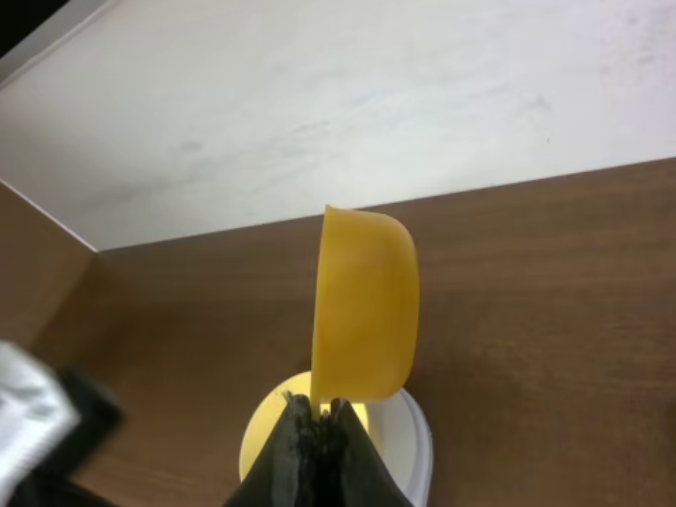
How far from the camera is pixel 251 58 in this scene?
1.658 ft

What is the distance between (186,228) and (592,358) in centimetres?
68.7

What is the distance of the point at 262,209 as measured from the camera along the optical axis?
722 millimetres

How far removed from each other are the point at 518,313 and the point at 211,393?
0.371 m

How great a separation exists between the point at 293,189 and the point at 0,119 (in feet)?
1.711

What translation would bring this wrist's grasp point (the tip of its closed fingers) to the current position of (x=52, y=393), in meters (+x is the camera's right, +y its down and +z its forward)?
(-0.135, 0.033, 0.121)

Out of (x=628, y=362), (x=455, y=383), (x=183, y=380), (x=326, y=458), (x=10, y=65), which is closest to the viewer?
(x=326, y=458)

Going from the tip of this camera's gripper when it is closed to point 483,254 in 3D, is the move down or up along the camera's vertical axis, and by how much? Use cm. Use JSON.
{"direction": "up", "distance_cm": 3.4}

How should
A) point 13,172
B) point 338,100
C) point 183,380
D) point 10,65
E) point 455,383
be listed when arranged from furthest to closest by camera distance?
point 13,172 > point 10,65 > point 183,380 > point 338,100 > point 455,383

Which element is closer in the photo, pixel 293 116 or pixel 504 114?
pixel 504 114

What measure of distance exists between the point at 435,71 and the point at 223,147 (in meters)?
0.315

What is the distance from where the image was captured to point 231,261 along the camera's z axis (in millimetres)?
731

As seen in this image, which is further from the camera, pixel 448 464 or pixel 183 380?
pixel 183 380

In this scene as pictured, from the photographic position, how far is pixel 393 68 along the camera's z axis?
1.528 ft

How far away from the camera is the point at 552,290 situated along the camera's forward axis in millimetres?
428

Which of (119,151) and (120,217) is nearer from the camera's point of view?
(119,151)

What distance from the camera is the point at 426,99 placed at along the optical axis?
0.485 m

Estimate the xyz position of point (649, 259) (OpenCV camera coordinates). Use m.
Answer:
(0.271, 0.005, 0.402)

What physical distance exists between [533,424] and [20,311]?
3.158 ft

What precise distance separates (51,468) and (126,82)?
515mm

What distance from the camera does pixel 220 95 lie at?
1.841 feet

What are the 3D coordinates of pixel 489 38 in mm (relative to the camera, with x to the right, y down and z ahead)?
(137, -195, 417)

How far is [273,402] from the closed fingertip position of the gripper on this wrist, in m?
0.325

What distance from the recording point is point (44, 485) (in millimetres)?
227

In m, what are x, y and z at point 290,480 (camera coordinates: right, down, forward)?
(-0.006, 0.030, 0.061)

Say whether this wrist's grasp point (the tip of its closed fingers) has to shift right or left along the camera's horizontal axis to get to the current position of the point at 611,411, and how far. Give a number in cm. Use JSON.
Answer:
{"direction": "right", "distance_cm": 20.7}

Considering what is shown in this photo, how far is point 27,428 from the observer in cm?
21.1
